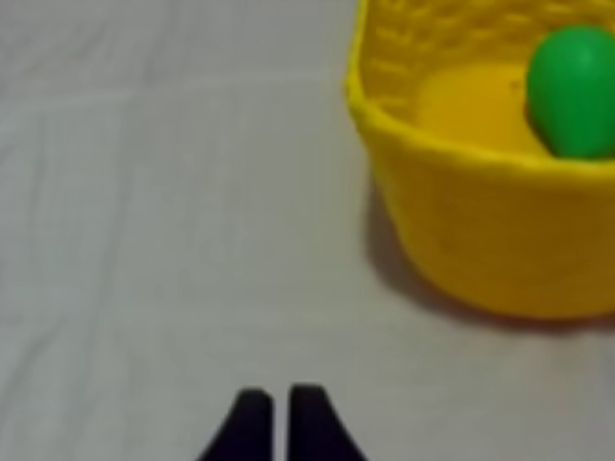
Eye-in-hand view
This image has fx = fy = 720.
Which would the camera see as farther away: the yellow basket at (554, 247) or the spot at pixel (608, 86)? Reply in plain English.
Answer: The spot at pixel (608, 86) is farther.
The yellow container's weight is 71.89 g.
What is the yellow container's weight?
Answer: The yellow container weighs 71.89 g.
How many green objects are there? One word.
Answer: One
How far are the yellow basket at (554, 247) and the spot at pixel (608, 86) from each other? Reply in plain English.
Answer: I get 5.2 inches.
Which is farther away in this picture, the spot at pixel (432, 278) or the spot at pixel (91, 145)? Reply in plain English.
Answer: The spot at pixel (91, 145) is further away.
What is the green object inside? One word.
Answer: Basket
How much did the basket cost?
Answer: I can't tell the basket's price from the photo.
